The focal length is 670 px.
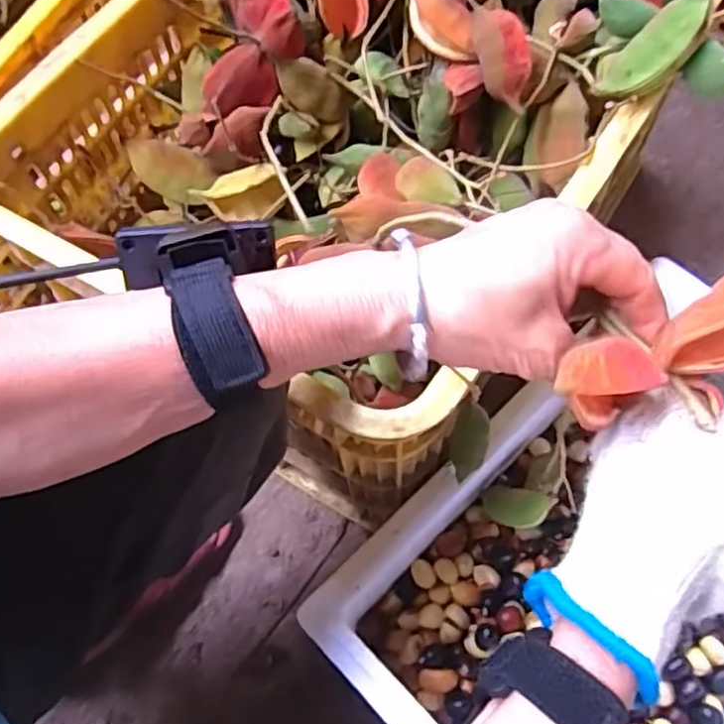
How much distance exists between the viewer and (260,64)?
510mm

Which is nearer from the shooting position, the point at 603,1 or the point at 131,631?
the point at 603,1

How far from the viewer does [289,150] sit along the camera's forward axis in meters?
0.56

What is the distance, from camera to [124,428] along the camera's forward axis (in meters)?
0.27

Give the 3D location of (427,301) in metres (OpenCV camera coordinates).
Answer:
(0.026, -0.023, 0.261)

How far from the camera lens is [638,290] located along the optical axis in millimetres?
275

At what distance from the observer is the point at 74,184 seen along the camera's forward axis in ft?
1.93

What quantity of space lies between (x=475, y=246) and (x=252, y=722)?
51.0 cm

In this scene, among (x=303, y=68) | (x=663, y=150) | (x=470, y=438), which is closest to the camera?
(x=470, y=438)

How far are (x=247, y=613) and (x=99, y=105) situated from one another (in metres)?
0.47

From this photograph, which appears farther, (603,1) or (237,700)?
(237,700)

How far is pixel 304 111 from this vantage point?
0.53 m

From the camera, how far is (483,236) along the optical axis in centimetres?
27.6

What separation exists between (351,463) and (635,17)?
37.3cm

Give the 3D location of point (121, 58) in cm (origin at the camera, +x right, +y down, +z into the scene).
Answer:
(-19.8, -24.9, 57.4)

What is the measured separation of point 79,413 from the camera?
0.856ft

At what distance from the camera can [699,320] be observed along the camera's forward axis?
0.840ft

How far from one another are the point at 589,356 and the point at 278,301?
119 millimetres

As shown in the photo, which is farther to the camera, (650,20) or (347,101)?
(347,101)

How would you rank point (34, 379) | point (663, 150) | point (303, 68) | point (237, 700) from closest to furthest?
point (34, 379) < point (303, 68) < point (237, 700) < point (663, 150)

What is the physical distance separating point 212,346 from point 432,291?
0.286 feet

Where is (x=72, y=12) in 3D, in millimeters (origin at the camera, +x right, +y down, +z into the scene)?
(-248, -299, 602)

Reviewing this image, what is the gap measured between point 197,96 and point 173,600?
0.47 meters
